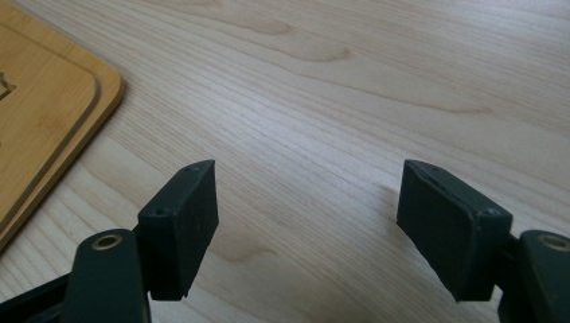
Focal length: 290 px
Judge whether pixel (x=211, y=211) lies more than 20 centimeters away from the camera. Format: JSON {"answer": false}
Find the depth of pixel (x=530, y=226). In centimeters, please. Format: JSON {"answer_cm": 11}
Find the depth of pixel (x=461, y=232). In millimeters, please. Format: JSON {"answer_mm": 66}
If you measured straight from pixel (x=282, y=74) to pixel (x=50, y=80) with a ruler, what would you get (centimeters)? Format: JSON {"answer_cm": 12}
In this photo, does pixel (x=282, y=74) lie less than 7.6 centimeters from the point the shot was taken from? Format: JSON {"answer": false}
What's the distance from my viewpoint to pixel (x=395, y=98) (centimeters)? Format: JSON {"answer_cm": 13}
